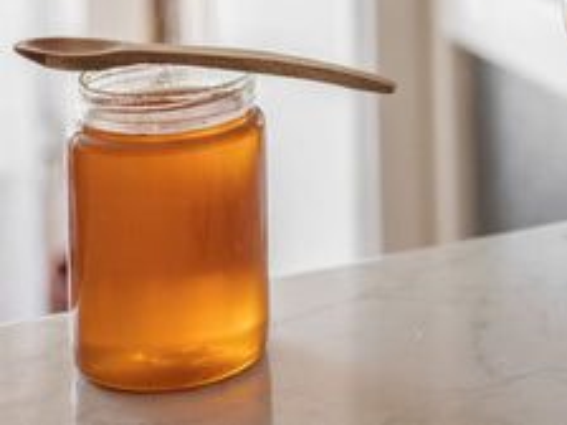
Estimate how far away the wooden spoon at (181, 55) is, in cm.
117.6
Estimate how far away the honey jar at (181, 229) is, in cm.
115.4
